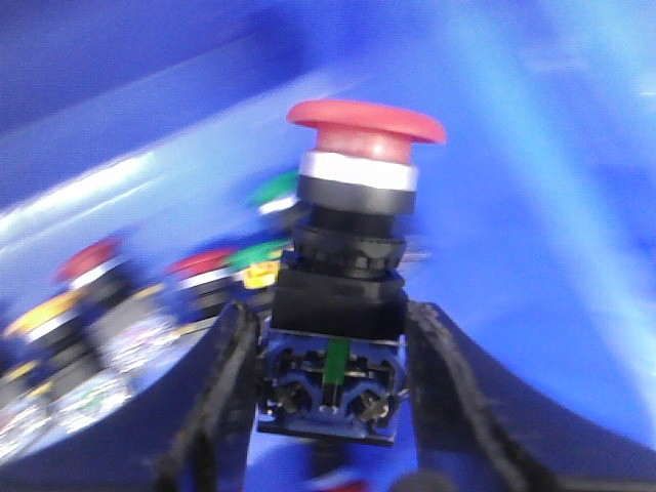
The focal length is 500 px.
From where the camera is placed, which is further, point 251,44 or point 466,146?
point 251,44

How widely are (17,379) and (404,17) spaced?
278 millimetres

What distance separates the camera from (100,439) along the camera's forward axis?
6.4 centimetres

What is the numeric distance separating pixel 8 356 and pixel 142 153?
0.477 feet

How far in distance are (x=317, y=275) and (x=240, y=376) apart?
0.03 m

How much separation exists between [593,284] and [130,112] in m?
0.30

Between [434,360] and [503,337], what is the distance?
0.625 ft

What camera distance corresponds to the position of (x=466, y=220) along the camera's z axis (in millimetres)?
244

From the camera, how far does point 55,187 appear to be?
0.33 metres

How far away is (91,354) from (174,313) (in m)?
0.05

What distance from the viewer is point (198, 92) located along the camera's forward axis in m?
0.35

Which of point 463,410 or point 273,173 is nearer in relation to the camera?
point 463,410

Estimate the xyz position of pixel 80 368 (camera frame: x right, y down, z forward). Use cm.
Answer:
(-14.0, 8.2, 28.6)

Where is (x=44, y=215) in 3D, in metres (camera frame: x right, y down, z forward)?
(-0.183, -0.005, 0.326)

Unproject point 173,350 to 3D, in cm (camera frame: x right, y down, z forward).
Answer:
(-9.0, 7.4, 29.3)

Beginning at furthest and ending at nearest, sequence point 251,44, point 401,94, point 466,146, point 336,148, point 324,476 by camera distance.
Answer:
point 251,44 > point 324,476 > point 401,94 > point 466,146 > point 336,148

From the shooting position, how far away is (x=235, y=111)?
0.36m

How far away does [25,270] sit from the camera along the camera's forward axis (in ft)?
1.04

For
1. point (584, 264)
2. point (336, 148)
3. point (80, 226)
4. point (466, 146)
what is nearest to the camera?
point (336, 148)

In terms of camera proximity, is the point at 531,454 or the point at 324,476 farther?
the point at 324,476

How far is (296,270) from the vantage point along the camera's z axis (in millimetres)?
111

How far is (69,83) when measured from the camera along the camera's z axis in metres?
0.31

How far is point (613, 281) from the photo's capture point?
0.20 m
